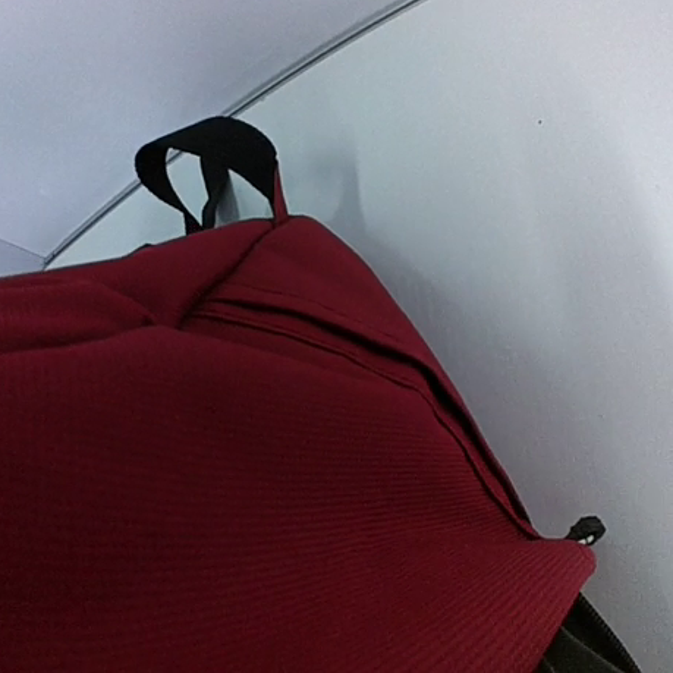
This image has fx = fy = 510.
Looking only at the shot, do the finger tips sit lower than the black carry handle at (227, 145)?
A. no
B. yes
B
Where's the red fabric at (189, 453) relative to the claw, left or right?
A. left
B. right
A
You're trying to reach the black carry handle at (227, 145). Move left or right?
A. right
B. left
B
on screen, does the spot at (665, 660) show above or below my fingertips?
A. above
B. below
B
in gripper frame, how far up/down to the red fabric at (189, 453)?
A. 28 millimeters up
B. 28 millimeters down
A
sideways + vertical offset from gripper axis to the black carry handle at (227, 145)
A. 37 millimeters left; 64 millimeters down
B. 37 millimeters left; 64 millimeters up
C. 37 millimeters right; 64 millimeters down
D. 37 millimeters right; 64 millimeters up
B
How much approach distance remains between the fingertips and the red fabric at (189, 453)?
6 millimeters
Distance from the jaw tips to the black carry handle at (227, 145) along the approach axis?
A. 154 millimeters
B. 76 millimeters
A
